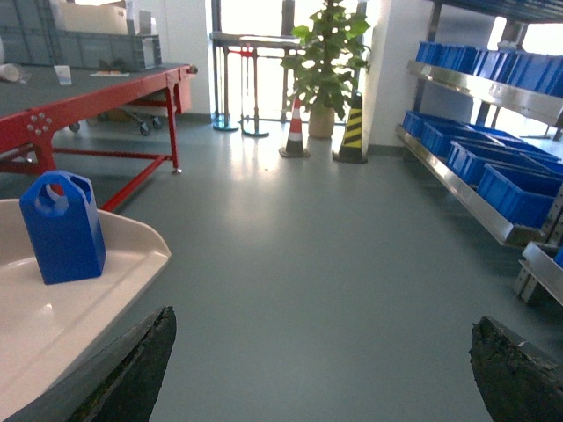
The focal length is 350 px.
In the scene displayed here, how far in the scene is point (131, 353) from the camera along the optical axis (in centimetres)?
7.8

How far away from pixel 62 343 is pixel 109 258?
102 millimetres

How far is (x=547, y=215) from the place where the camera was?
1555 millimetres

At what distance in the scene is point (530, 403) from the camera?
7.5 cm

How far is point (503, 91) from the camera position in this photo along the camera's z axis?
1.677 m

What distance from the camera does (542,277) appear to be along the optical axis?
4.568 feet

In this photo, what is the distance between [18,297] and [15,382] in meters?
0.088

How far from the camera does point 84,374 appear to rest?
2.78 inches

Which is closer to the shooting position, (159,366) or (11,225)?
(159,366)

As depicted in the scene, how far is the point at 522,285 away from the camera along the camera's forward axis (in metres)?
1.700

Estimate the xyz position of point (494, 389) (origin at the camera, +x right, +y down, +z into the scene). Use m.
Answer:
(0.051, 0.043, 0.087)

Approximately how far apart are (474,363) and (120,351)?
9.5 centimetres

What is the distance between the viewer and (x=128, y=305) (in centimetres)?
28.1

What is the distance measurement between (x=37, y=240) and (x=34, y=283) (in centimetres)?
4.5

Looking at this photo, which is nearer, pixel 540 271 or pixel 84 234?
pixel 84 234

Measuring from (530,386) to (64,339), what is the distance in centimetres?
27.9

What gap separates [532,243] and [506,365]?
5.593ft

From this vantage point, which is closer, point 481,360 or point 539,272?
point 481,360

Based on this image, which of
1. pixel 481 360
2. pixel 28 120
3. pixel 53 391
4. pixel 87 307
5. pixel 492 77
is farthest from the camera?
pixel 492 77

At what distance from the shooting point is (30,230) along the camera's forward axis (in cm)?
28.0

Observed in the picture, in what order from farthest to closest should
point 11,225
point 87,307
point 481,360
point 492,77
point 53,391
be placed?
point 492,77 > point 11,225 > point 87,307 > point 481,360 > point 53,391

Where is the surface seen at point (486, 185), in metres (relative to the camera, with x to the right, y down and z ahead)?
(1.049, -0.167, 1.859)

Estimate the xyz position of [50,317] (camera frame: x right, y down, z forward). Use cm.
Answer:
(-18.3, 7.8, 26.6)
